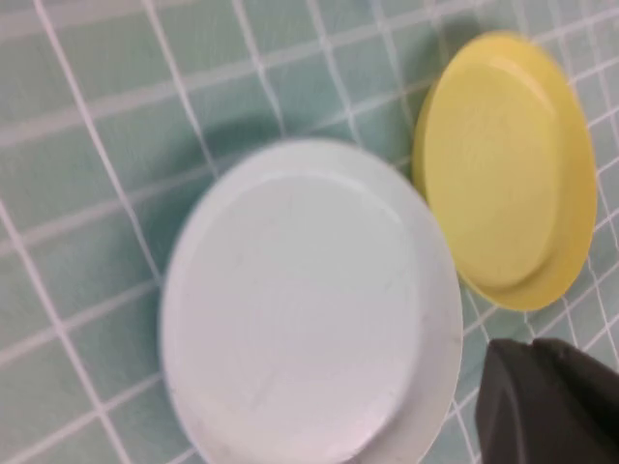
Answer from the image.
i need the depth for the white plate located at [301, 309]
=> 34.9 cm
is the yellow plate located at [503, 164] closer than 100 cm to the camera
(Y/N)
=> Y
Which has the larger distance to the camera, the spot at [387, 361] or the spot at [528, 232]?
=> The spot at [528, 232]
Find the distance between the spot at [269, 272] and the camera.
=> 33.8 cm
